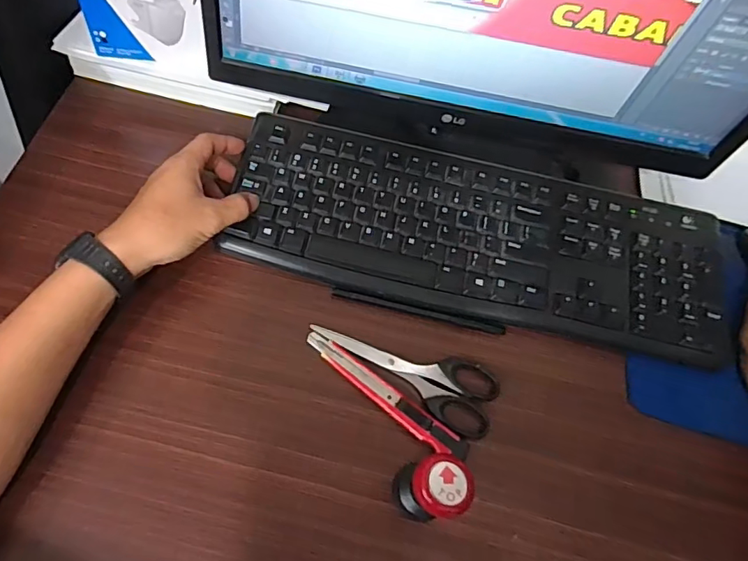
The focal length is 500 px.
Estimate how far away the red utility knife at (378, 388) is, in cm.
39.2
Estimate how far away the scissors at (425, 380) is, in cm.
40.7
